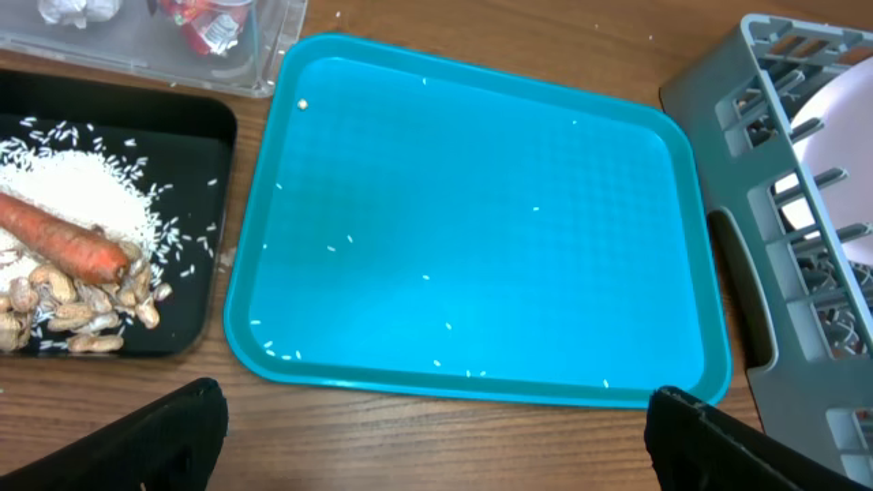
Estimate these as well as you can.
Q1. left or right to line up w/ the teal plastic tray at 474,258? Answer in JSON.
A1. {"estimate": "right"}

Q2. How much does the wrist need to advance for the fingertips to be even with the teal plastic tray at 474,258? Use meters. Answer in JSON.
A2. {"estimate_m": 0.254}

